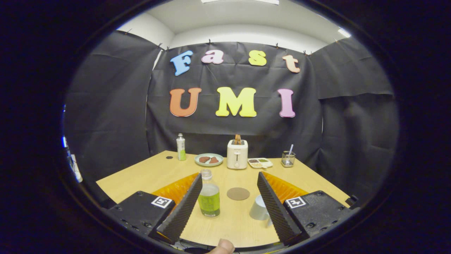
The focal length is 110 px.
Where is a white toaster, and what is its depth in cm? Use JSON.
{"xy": [237, 149], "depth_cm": 63.5}
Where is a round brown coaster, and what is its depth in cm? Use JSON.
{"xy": [237, 193], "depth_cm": 39.8}
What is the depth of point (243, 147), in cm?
64.1
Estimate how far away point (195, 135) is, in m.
0.922
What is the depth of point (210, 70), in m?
0.939
